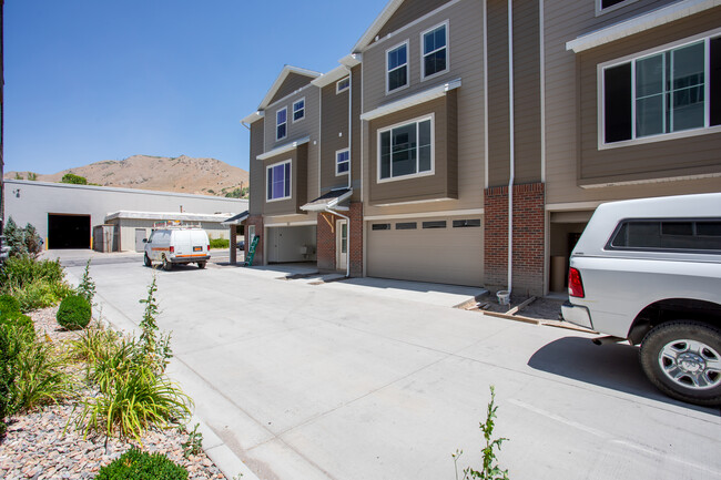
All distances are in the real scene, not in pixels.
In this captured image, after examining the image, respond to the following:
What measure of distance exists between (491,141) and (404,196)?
345 cm

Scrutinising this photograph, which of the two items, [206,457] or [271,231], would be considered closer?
[206,457]

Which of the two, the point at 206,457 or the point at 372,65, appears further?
the point at 372,65

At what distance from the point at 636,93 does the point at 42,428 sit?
11.7 meters

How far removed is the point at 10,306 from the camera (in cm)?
629

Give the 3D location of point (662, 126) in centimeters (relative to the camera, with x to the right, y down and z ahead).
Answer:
(668, -250, 781)

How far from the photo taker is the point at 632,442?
129 inches

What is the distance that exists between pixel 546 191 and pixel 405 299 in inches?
196

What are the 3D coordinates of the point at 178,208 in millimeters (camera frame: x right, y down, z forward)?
(-21718, -3697, 42062)

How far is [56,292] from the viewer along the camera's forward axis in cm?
956

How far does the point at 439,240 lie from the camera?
12.6 meters

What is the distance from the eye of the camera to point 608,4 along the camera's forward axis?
895 centimetres

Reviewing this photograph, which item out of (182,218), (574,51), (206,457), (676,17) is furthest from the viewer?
(182,218)

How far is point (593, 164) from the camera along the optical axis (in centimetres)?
870

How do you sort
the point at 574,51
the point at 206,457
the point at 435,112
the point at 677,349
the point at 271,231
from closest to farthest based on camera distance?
the point at 206,457
the point at 677,349
the point at 574,51
the point at 435,112
the point at 271,231

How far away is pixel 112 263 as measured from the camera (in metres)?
24.3

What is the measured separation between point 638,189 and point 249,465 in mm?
9771

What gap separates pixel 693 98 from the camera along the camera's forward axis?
7.48 m

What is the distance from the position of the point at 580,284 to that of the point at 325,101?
15297mm

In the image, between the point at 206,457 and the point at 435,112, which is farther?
the point at 435,112

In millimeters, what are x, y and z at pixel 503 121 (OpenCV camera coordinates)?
(4329, -3605, 10734)

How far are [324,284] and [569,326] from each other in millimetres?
8598

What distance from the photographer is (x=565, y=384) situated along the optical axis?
179 inches
